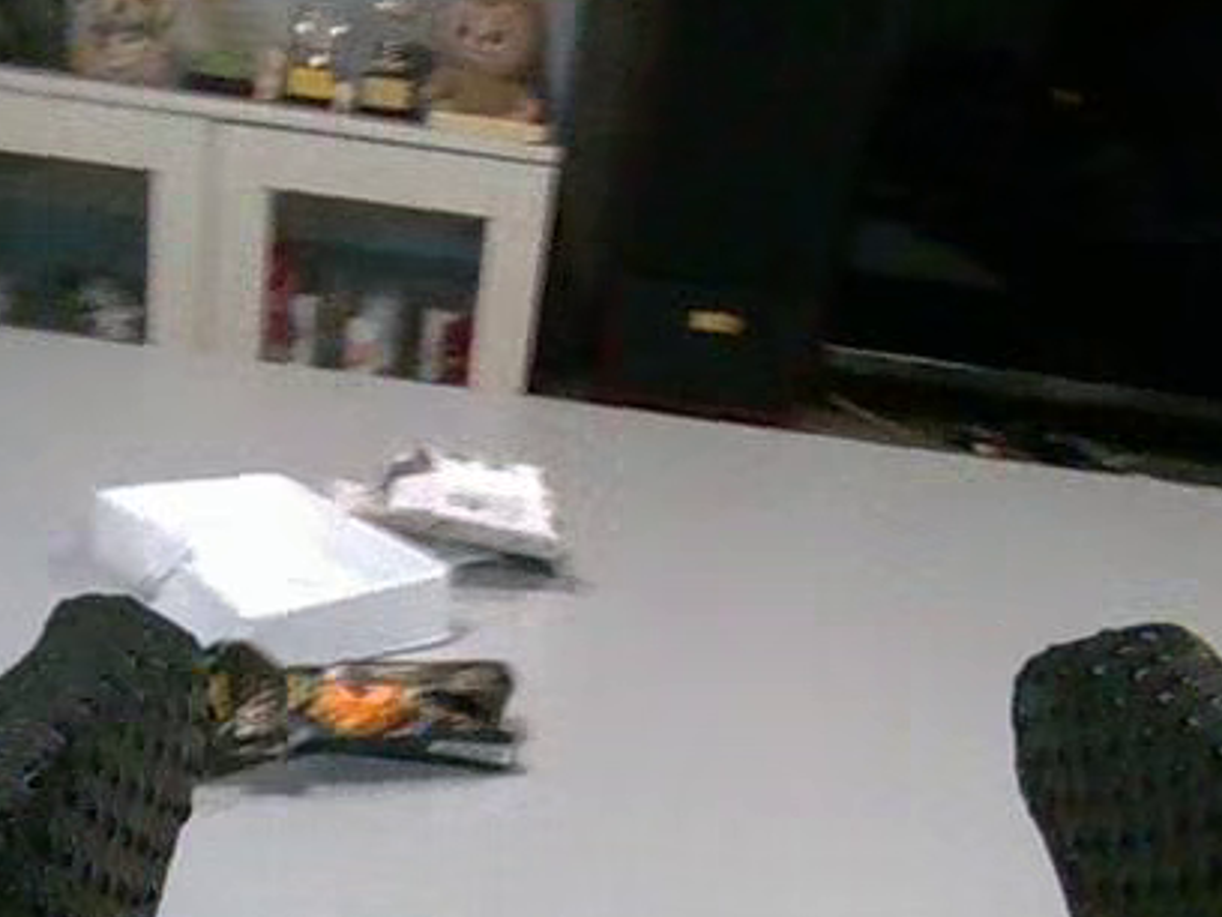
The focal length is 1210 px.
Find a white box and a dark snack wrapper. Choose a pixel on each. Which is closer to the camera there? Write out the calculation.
White box: at (250, 555), depth ≈ 57.1 cm
Dark snack wrapper: at (384, 711), depth ≈ 39.8 cm
Compare the depths: 39.8 < 57.1
Answer: dark snack wrapper
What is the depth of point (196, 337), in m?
1.287
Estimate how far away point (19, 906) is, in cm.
6.7
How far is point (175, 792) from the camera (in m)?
0.093
